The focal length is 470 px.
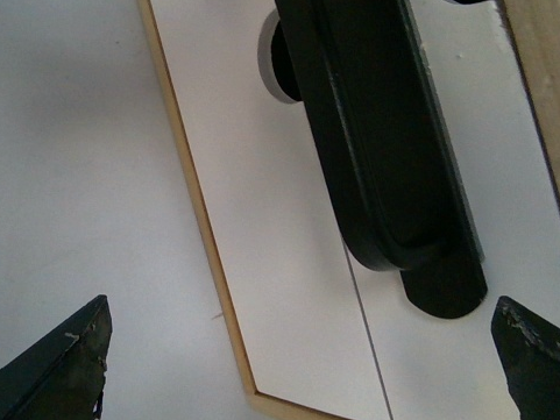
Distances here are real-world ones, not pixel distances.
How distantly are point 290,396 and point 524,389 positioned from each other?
16.8 cm

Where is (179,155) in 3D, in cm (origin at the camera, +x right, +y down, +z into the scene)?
(-6.1, -3.3, 27.8)

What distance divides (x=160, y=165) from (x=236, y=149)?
64mm

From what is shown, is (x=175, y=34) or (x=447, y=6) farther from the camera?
(x=175, y=34)

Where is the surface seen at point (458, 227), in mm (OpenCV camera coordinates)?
(53, 5, 141)

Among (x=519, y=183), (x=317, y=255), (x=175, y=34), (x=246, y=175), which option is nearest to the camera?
(x=519, y=183)

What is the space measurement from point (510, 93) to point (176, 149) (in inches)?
7.77

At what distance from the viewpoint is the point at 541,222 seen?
0.416 feet

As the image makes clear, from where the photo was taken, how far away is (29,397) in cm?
7.1

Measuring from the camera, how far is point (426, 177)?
141mm

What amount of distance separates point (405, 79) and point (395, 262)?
2.16 inches

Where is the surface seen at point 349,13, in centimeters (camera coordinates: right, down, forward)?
(2.0, -5.7, 13.5)

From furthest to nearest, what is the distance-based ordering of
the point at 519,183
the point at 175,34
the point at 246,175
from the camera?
1. the point at 175,34
2. the point at 246,175
3. the point at 519,183

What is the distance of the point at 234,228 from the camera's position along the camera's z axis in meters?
0.249

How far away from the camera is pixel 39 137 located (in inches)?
9.16

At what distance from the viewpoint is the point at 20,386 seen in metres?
0.071

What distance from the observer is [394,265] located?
5.28 inches

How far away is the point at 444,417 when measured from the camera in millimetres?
166

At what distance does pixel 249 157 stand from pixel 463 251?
114 mm

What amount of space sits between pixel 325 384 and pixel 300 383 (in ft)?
0.067

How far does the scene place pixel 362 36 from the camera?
0.447 feet

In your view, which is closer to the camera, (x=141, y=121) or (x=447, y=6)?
(x=447, y=6)

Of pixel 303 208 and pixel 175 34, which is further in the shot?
pixel 175 34
